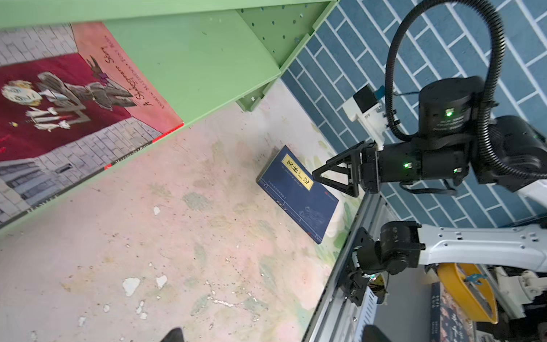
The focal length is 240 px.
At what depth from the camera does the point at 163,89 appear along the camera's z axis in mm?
298

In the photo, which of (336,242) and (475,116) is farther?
(336,242)

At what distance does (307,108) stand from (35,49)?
0.690 m

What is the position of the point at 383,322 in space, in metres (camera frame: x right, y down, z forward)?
(0.251, 0.324, 0.528)

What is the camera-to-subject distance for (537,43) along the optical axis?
52.1 centimetres

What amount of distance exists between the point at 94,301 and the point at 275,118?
0.508m

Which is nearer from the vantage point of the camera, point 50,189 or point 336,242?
point 50,189

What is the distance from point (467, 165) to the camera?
30.1 centimetres

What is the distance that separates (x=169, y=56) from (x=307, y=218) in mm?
364

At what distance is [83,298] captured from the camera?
0.841 ft

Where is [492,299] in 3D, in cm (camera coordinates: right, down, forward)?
(75.3, 41.4, 80.7)

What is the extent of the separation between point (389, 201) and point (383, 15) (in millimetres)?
494

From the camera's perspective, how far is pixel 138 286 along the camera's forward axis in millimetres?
292

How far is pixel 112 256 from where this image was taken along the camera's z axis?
29.1 centimetres

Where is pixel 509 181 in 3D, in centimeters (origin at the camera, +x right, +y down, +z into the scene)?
(27.2, 1.2, 28.4)

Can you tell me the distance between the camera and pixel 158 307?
292 millimetres

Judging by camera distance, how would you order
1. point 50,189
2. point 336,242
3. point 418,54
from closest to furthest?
point 50,189 → point 336,242 → point 418,54

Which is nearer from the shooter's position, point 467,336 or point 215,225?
point 215,225

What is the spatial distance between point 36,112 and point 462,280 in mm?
1043

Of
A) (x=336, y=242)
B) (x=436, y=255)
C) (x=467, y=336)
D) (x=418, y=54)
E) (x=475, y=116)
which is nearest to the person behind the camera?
(x=475, y=116)

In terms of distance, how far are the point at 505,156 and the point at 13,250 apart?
54.5 centimetres

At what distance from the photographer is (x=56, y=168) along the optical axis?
18.9cm

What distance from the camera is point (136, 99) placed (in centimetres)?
26.0
